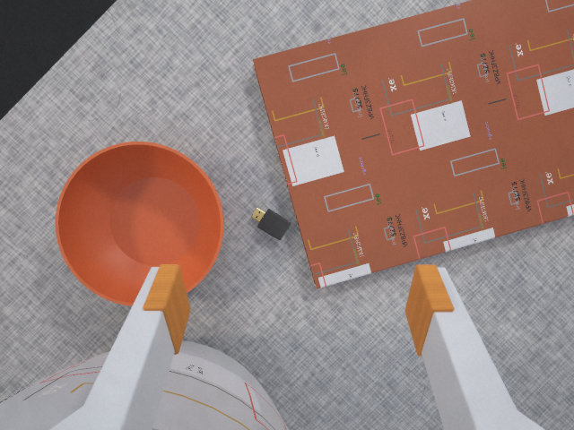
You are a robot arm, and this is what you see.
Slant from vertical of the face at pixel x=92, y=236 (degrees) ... 43
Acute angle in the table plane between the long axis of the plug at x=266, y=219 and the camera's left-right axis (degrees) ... 32
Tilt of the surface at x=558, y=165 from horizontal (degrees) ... 0
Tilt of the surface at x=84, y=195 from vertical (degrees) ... 32
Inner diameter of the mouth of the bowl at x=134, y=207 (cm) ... 9.6
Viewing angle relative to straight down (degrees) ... 4
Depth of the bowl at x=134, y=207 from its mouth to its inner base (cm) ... 3.0
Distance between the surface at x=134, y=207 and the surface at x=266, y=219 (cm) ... 9.0
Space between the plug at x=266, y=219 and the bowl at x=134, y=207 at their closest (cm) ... 2.5
